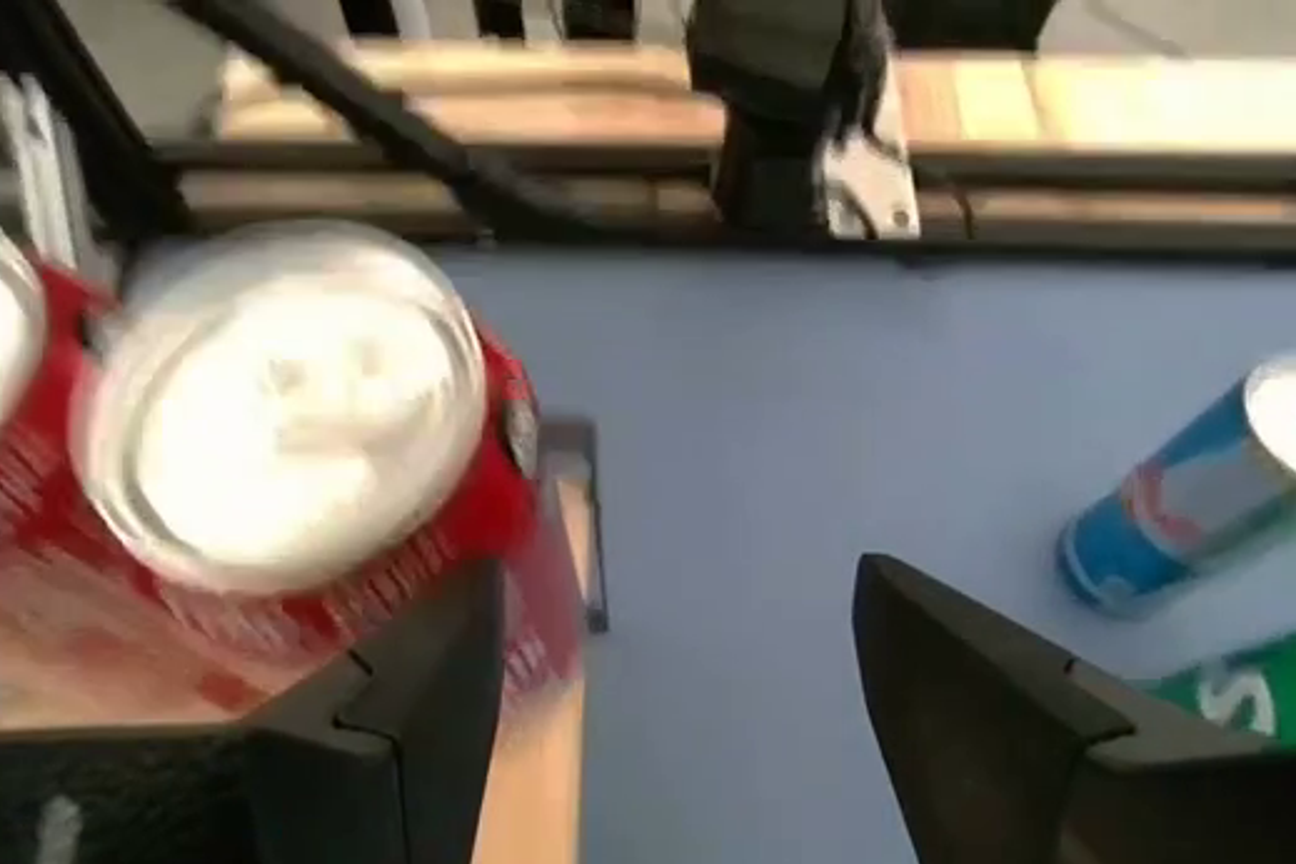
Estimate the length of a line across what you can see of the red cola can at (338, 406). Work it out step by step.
Physical size: about 5.4 cm
Opposite edges: (120, 535), (476, 326)
Size in pixels = sqrt((476 - 120)^2 + (535 - 326)^2) = 413 px
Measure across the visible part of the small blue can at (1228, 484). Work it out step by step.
Physical size: about 5.2 cm
Opposite edges: (1196, 420), (1260, 547)
Size in pixels = sqrt((1260 - 1196)^2 + (547 - 420)^2) = 142 px
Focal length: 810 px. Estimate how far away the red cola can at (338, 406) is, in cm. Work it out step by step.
Depth = focal length * physical size / size in pixels = 810 * 5.4 / 413 = 10.6 cm
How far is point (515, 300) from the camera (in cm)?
45.6
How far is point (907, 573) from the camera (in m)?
0.098
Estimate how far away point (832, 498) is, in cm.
39.5
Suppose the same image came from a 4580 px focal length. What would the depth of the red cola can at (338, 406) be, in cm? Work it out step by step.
Depth = focal length * physical size / size in pixels = 4580 * 5.4 / 413 = 59.9 cm
